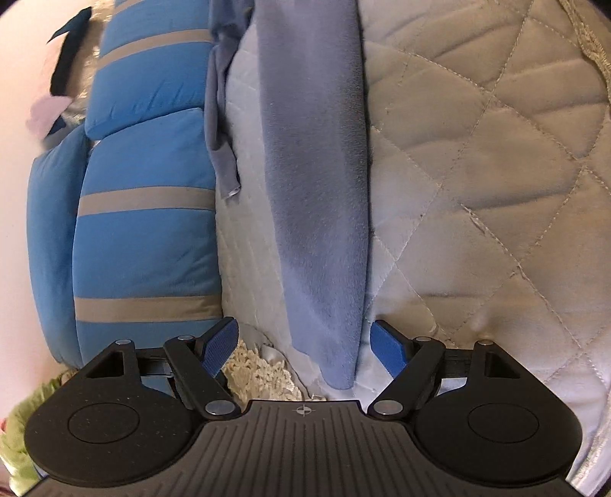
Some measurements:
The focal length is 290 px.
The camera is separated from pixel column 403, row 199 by 0.125 m.
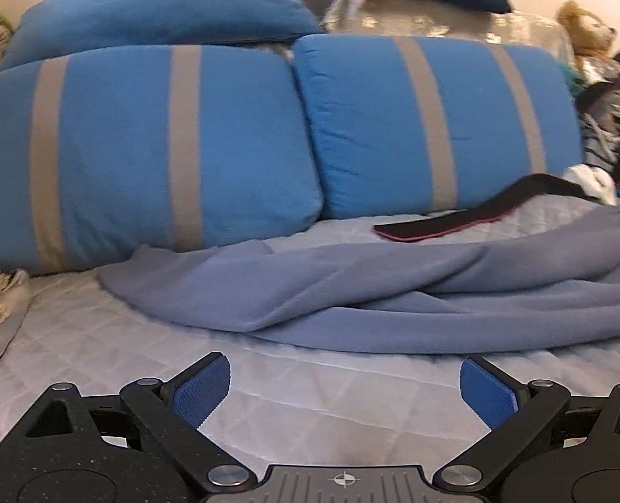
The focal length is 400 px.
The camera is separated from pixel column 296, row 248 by 0.494 m.
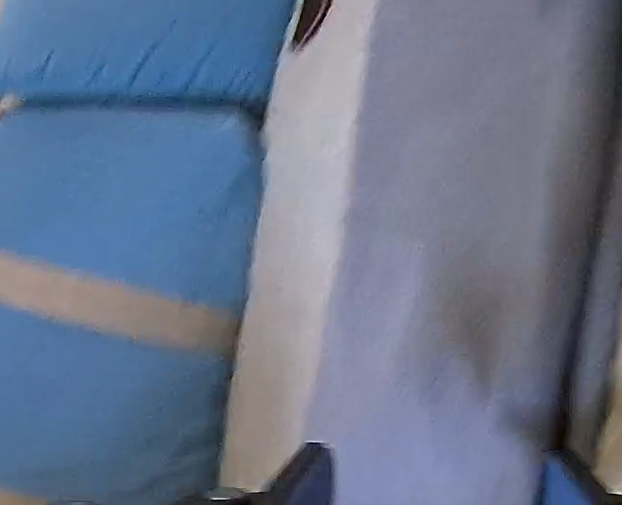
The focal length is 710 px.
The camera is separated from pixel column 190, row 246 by 0.609 m.
